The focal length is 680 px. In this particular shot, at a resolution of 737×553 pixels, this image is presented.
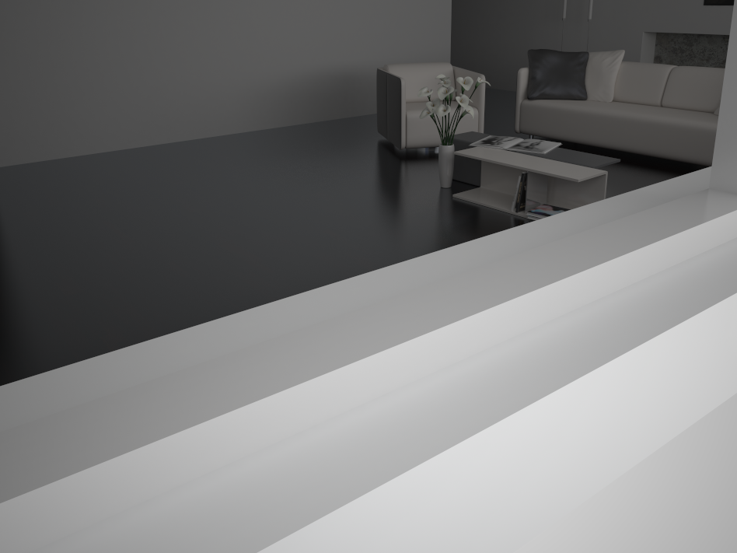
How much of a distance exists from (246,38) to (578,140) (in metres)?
3.32

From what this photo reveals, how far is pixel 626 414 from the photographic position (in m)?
1.96

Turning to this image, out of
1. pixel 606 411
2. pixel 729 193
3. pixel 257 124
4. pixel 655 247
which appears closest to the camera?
pixel 655 247

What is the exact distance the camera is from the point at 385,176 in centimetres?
518

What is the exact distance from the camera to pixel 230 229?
4.09 metres

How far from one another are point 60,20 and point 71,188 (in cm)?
162

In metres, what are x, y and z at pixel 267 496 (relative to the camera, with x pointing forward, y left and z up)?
(0.69, 0.10, -0.21)

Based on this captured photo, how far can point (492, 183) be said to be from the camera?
185 inches

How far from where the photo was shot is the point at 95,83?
584 centimetres

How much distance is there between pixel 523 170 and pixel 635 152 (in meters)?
1.57

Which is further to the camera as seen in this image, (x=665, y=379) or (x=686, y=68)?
(x=686, y=68)

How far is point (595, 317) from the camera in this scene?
1034 millimetres

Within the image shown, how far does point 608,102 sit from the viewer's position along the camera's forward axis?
19.7 feet

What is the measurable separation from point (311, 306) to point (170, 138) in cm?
578

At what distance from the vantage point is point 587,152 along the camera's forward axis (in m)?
5.83

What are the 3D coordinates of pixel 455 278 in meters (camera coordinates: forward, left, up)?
(1.03, -0.13, 0.00)

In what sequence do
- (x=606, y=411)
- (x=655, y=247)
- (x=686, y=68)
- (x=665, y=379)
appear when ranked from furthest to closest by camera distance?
1. (x=686, y=68)
2. (x=665, y=379)
3. (x=606, y=411)
4. (x=655, y=247)

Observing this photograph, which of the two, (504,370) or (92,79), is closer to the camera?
(504,370)

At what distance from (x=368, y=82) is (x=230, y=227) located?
4.06 meters

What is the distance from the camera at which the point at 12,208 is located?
179 inches

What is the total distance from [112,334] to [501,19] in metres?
7.90

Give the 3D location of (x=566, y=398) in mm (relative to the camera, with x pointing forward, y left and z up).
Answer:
(1737, -490, -299)

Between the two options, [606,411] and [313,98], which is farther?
[313,98]
